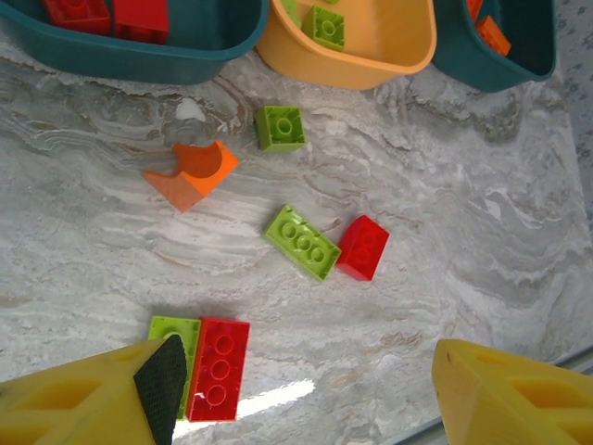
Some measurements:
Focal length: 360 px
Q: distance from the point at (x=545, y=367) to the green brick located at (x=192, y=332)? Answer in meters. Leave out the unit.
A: 0.215
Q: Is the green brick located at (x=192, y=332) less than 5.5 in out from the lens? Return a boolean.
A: false
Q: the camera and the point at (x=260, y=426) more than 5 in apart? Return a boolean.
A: true
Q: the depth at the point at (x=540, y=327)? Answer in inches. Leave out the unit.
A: 17.9
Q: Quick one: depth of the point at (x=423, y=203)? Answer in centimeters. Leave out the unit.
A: 38.0
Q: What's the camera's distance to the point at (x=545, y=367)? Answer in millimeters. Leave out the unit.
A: 72
